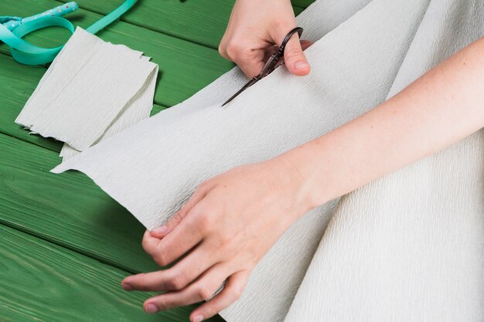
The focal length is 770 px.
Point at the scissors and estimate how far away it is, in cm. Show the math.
Location: (268, 64)
Edge pixels: (223, 106), (301, 28)
Size in the image = √((301 - 223)² + (106 - 28)²) = 110 px
True size ≈ 10.0 cm
Depth = focal length · true size / size in the image = 770 · 10.0 / 110 = 70.0 cm
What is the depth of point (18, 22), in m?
0.833
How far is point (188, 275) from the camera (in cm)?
55.6
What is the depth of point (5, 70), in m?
0.807
